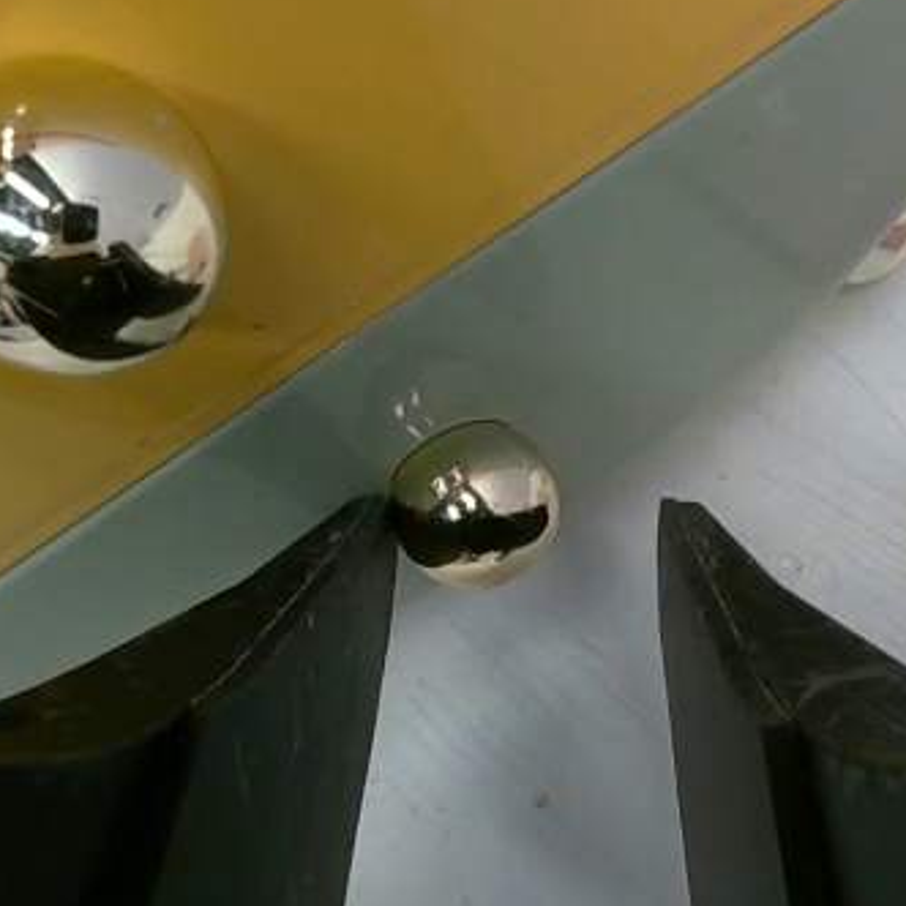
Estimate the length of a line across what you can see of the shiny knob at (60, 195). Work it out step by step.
True size ~ 2.5 cm
Opposite edges: (60, 61), (60, 372)
Apparent size = 372 - 61 = 311 px
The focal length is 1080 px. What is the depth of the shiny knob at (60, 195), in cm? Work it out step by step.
Distance = focal length * true size / apparent size = 1080 * 2.5 / 311 = 8.7 cm
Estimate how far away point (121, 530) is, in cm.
12.7
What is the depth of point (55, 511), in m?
0.120
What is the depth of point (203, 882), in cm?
7.7
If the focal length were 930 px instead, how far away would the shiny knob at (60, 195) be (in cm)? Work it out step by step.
Distance = focal length * true size / apparent size = 930 * 2.5 / 311 = 7.5 cm
